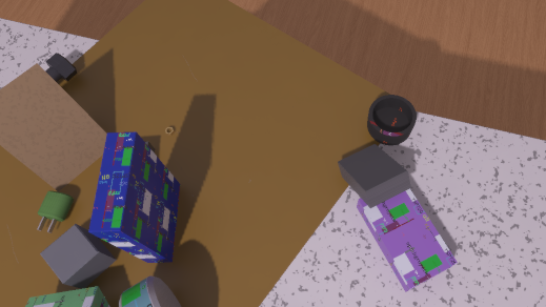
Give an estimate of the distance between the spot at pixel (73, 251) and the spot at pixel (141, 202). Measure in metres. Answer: About 0.113 meters.
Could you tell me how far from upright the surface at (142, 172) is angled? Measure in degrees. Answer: About 0°.
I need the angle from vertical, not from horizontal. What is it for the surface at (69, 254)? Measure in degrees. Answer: About 90°.
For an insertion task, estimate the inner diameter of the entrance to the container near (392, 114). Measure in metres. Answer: About 0.048 meters.
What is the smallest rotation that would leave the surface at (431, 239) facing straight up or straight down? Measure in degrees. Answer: About 0°.
